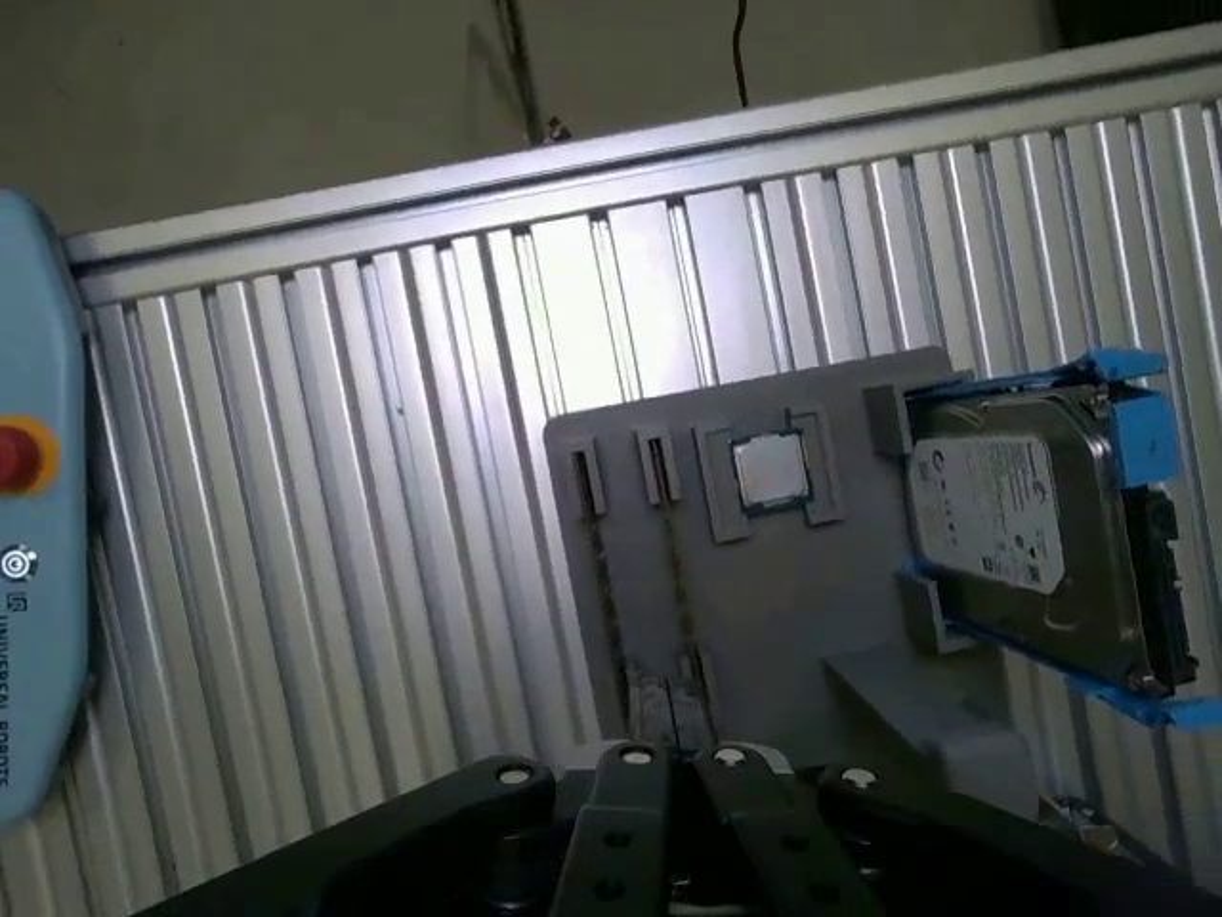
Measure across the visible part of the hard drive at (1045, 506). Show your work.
Real size ≈ 10.4 cm
Endpoints: (1034, 378), (1059, 665)
Size in pixels = sqrt((1059 - 1034)^2 + (665 - 378)^2) = 288 px
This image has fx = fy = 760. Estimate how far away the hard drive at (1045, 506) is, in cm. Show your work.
Depth = focal length * real size / size in pixels = 760 * 10.4 / 288 = 27.4 cm
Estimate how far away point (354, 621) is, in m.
0.381
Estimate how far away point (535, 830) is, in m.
0.101
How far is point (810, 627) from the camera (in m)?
0.376
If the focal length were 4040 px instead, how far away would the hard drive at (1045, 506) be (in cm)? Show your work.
Depth = focal length * real size / size in pixels = 4040 * 10.4 / 288 = 145.9 cm
